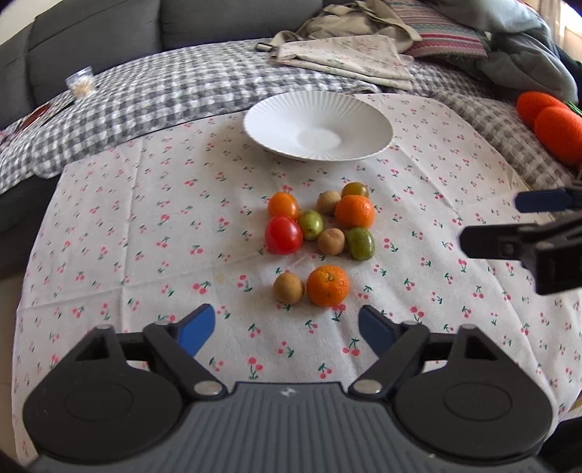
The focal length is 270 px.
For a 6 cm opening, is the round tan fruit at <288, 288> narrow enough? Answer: yes
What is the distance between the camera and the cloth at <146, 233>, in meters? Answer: 0.29 m
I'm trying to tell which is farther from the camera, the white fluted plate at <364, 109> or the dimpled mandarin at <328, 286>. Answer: the white fluted plate
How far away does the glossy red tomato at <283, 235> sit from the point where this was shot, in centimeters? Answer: 25 cm
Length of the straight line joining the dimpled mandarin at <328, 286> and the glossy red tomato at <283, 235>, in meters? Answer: 0.06 m
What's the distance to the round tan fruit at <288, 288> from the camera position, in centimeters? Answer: 22 cm
